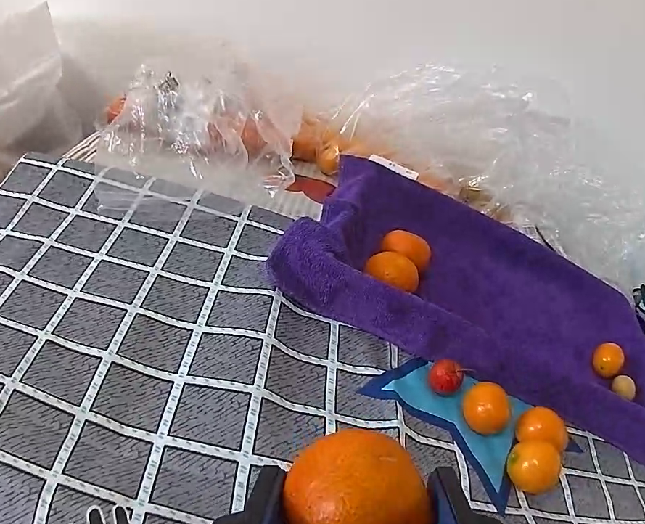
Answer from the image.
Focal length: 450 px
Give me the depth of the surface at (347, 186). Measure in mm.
406mm
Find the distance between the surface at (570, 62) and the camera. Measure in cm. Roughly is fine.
48cm
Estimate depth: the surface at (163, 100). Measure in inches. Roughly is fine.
15in
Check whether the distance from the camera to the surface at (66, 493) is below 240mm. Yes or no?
Yes
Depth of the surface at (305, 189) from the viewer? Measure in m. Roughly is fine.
0.45m
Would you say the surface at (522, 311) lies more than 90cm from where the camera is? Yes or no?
No
